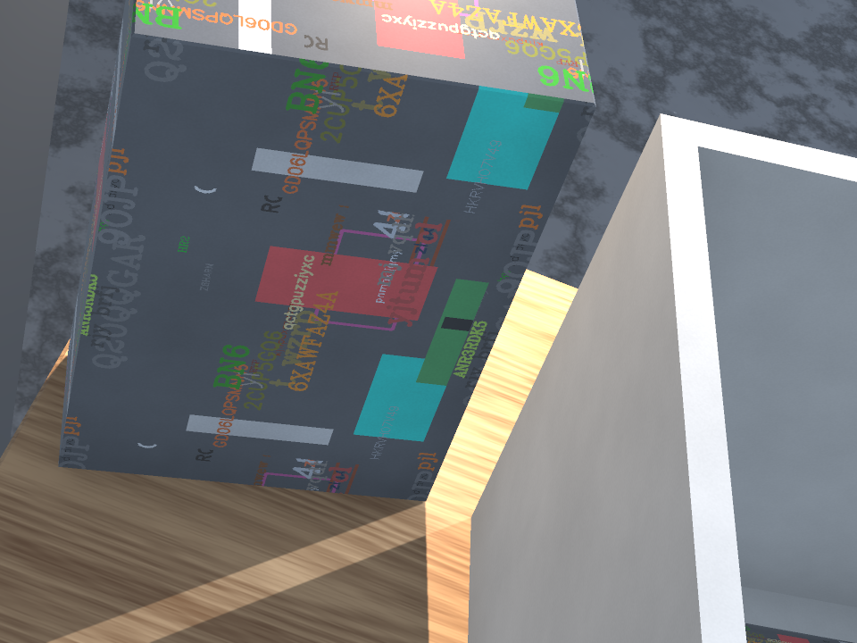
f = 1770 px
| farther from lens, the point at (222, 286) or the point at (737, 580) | point at (222, 286) |
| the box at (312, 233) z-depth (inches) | 23.2 |
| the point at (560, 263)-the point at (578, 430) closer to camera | point at (578, 430) |
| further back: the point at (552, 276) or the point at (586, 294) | point at (552, 276) |
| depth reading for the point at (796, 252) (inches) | 22.7 |
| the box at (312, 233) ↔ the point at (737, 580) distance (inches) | 8.3 |
